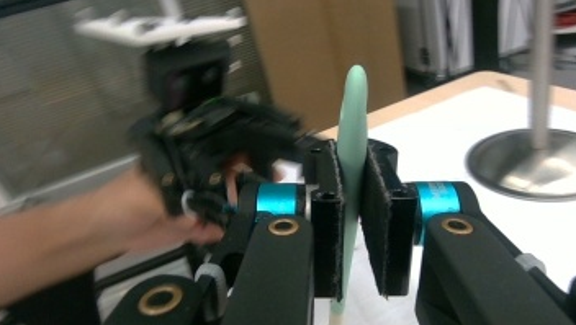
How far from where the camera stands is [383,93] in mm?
1930

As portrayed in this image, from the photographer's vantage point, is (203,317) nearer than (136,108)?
Yes

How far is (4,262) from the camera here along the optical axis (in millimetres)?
284

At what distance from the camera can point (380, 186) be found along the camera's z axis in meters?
0.081

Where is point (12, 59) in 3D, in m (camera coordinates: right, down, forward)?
(-1.189, -0.447, 1.601)

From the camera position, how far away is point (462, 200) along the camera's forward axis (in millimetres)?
78

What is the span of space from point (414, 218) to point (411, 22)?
2.311m

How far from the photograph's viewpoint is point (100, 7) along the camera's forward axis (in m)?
1.434

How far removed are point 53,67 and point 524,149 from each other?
1.881m

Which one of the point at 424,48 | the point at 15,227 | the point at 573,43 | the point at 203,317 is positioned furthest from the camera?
the point at 573,43

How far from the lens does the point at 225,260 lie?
0.227 feet

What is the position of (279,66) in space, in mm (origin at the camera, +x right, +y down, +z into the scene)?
(-40, -469, 1725)

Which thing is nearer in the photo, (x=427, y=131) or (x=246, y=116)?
(x=246, y=116)

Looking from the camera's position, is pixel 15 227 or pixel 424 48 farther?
pixel 424 48

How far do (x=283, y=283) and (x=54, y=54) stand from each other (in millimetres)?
1957

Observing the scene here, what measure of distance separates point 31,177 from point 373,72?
1804 millimetres

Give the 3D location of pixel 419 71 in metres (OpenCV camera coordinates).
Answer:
(0.837, -0.581, 2.193)

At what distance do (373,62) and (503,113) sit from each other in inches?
56.36

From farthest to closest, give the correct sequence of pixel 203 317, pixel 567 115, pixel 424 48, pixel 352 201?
pixel 424 48 → pixel 567 115 → pixel 352 201 → pixel 203 317

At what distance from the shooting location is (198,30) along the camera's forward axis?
0.663 feet

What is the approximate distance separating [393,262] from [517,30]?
2499 millimetres

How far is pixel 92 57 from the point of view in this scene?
168.5cm

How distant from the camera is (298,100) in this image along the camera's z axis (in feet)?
5.960
